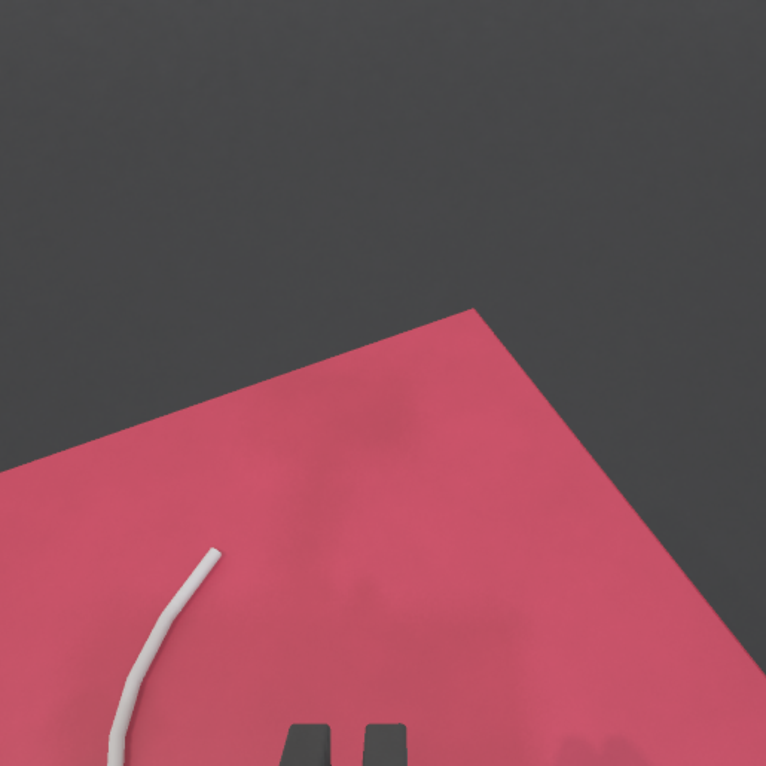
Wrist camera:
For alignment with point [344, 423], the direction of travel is left.
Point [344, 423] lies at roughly 14 in from the camera.
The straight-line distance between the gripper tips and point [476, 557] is 7 in.
